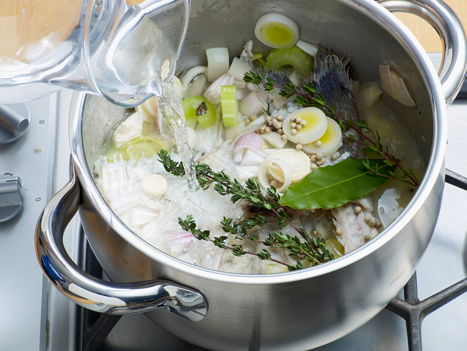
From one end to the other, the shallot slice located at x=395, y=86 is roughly 3 cm.
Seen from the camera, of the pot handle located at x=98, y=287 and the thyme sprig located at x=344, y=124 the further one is the thyme sprig.
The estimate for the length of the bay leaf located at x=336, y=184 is 7 cm.
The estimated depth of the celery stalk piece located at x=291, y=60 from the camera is 46 cm.
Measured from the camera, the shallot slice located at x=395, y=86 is 42 cm away.
